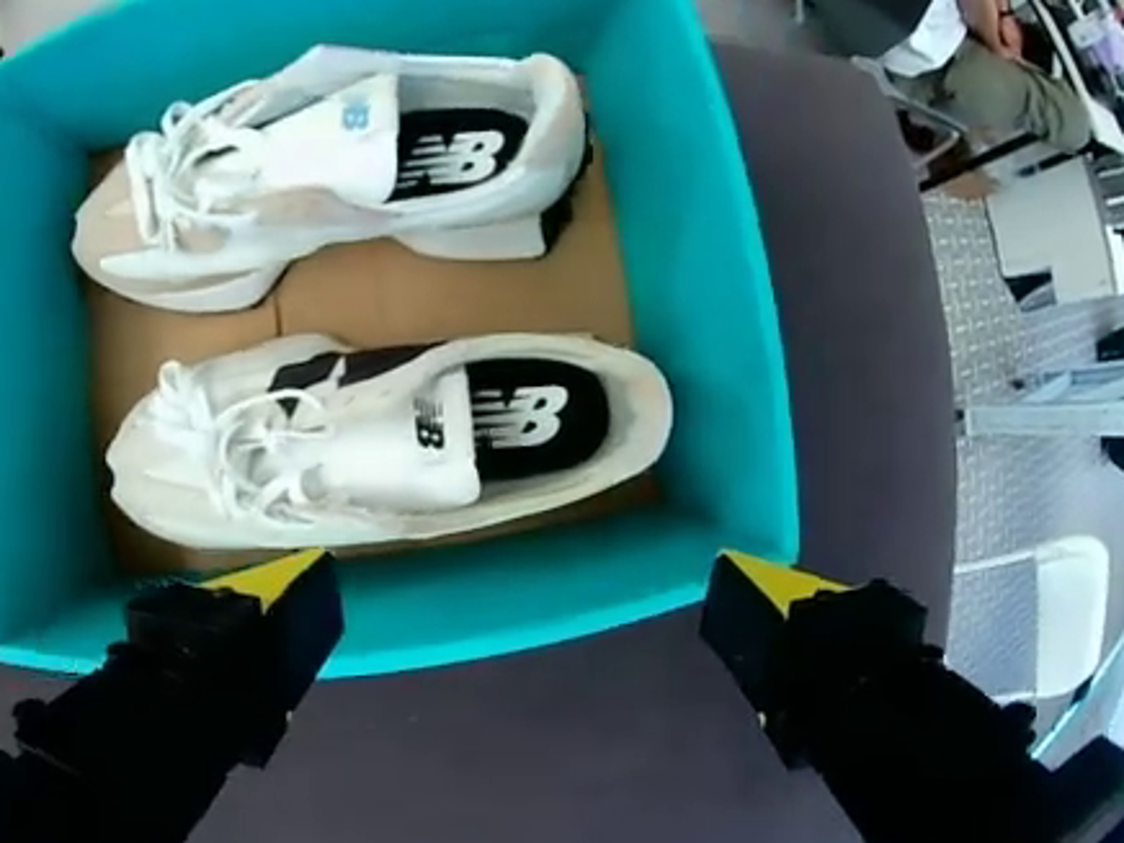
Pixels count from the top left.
**Give your best guess for how wide the shoe at <297, 442> is.
Options: 1 centimetre | 4 centimetres | 2 centimetres | 8 centimetres**
8 centimetres

**For the log: distance between the dark insole at <537, 408> and the shoe at <297, 442>?
Options: 12 centimetres | 8 centimetres | 18 centimetres | 5 centimetres**
12 centimetres

